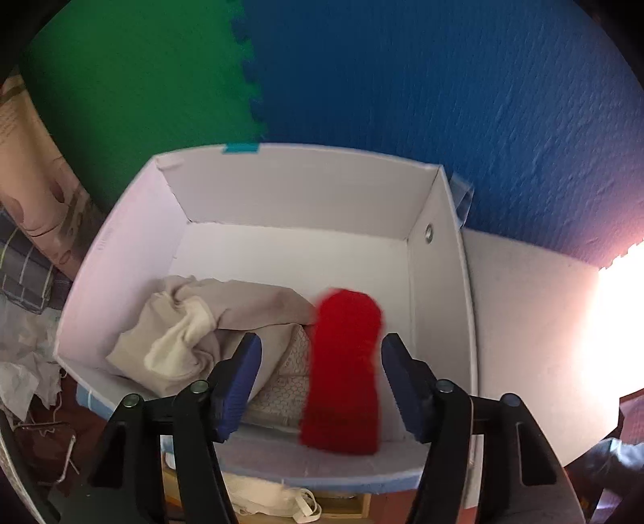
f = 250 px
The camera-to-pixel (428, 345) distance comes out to 20.1cm.
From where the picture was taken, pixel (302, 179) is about 23.4cm away.
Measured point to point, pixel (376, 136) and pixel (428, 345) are 29.3cm apart.
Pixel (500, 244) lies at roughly 35.0cm from the camera.
